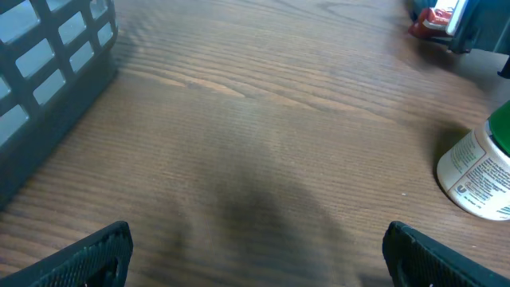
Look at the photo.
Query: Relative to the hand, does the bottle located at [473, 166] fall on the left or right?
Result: Right
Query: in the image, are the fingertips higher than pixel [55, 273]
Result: Yes
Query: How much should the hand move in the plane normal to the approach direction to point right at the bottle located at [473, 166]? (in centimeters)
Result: 16.1 centimeters to the right; 2.7 centimeters down
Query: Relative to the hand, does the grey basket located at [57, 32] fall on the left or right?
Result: Left
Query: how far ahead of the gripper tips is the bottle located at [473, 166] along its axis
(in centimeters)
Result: Approx. 9.3 centimeters
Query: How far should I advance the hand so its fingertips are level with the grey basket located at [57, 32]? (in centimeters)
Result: Approx. 10.1 centimeters
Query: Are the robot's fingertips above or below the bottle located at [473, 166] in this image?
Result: Below
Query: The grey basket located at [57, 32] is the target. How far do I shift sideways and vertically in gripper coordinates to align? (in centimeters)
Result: 12.3 centimeters to the left; 6.4 centimeters up
